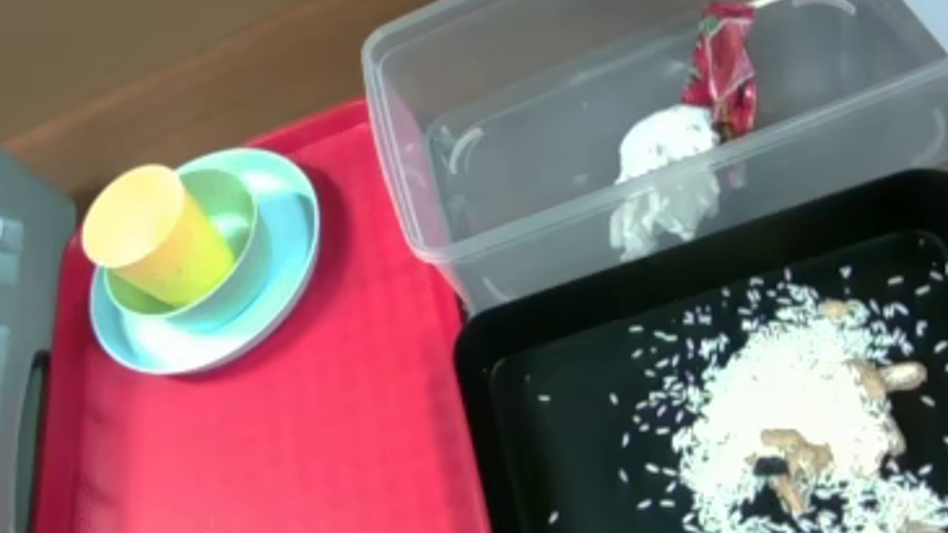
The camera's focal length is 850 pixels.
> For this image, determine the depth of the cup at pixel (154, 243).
515 millimeters
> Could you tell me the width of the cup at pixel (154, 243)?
68 millimeters
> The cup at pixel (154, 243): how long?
96 millimeters
